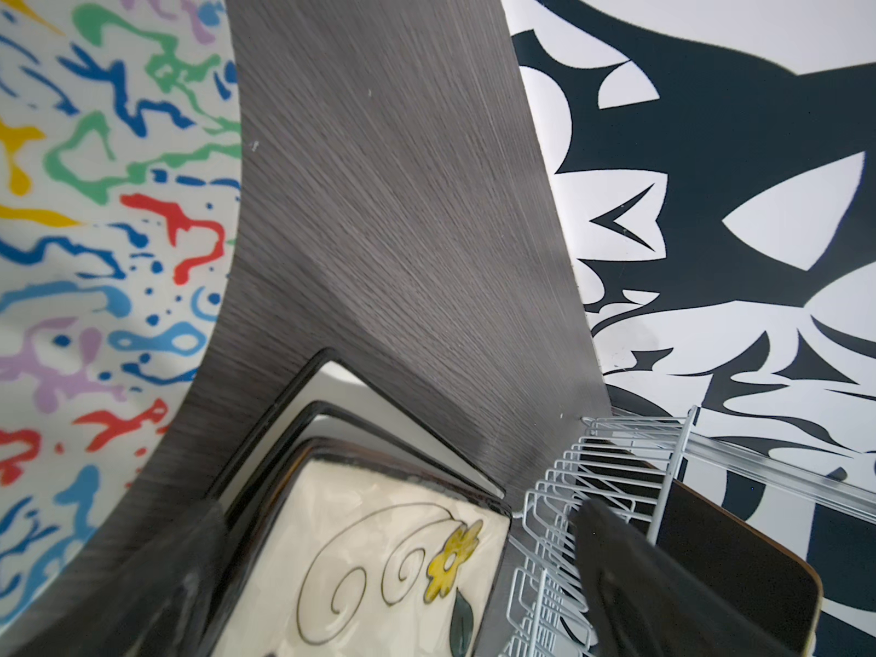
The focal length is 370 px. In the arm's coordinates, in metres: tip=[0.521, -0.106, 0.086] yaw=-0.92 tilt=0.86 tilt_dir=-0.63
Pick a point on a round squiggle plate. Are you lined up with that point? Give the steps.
Round squiggle plate: at (26, 284)
Going straight down, the gripper lands at: (324, 479)
Offset right in the image ~ -0.052 m
Offset up in the image ~ 0.059 m
Image right, in the arm's axes = (cos(yaw), sin(yaw)) = (cos(-0.92), sin(-0.92)) = (0.606, -0.796)
Image up, in the arm's axes = (-sin(yaw), cos(yaw)) = (0.796, 0.606)
Move = offset right * image right + offset up * image up = -0.052 * (0.606, -0.796) + 0.059 * (0.796, 0.606) = (0.015, 0.077) m
Goal = tip + move = (0.521, -0.106) + (0.015, 0.077) = (0.536, -0.029) m
Length of the move = sqrt(0.015**2 + 0.077**2) = 0.078 m
Lined up (within 0.02 m)? 0.078 >= 0.02, so no
